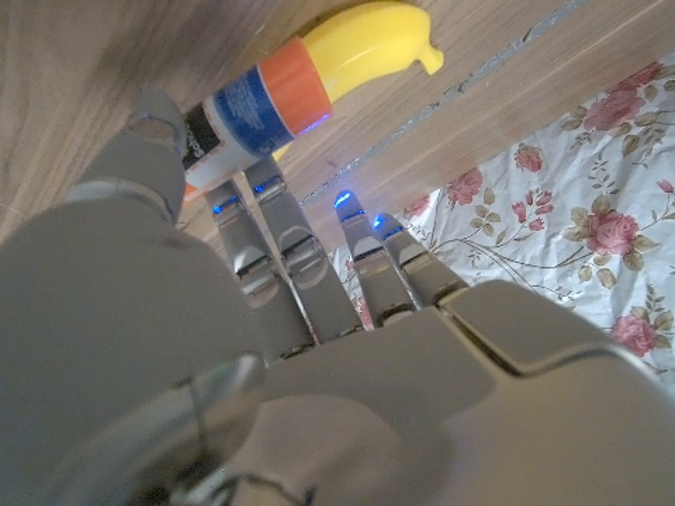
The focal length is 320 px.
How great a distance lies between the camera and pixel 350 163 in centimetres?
34.9

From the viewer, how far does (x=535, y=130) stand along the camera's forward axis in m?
0.47

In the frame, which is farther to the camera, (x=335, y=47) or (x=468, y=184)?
(x=468, y=184)

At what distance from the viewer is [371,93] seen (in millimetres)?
255

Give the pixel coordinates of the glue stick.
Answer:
(249, 113)

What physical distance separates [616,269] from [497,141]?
22.0 cm

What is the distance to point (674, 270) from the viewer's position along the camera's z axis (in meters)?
0.38

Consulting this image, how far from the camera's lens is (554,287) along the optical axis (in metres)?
0.45

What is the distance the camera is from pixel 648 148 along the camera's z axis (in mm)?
396

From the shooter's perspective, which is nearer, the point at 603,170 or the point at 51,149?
the point at 51,149

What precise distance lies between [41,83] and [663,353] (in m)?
0.62

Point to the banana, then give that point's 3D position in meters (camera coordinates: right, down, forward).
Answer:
(373, 35), at (0.019, -0.107, 0.172)

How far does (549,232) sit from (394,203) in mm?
231

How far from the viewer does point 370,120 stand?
0.29 m

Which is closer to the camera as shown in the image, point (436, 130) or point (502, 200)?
point (436, 130)

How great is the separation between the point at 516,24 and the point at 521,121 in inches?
8.17

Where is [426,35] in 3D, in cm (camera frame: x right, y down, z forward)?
(5.3, -11.8, 18.9)

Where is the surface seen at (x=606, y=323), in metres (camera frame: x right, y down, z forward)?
(0.361, 0.088, 0.420)

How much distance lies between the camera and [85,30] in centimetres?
14.1
